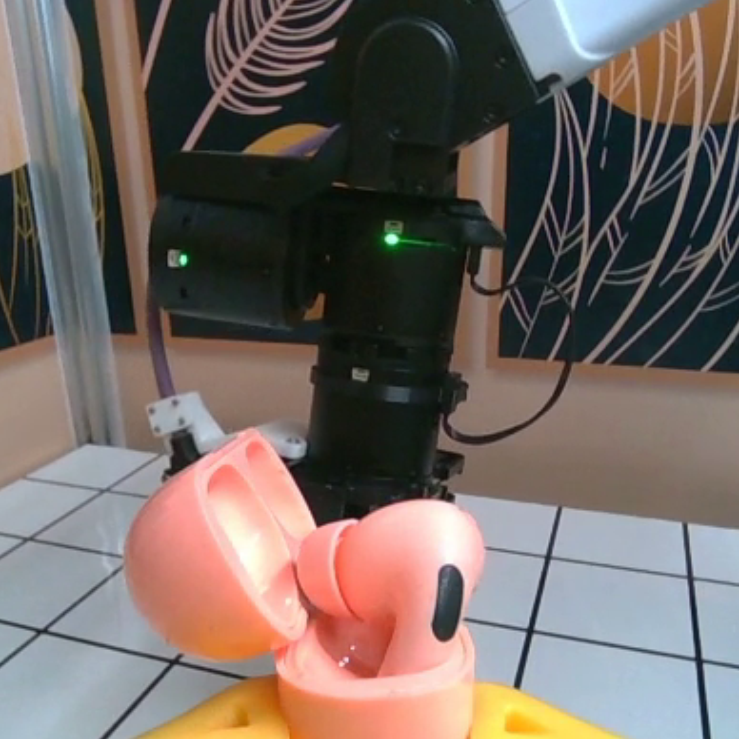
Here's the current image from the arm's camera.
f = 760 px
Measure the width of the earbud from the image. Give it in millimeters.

Roughly 19mm

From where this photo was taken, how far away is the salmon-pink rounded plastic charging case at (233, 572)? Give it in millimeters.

Roughly 71mm

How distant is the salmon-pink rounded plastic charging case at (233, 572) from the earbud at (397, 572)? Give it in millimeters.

Roughly 19mm

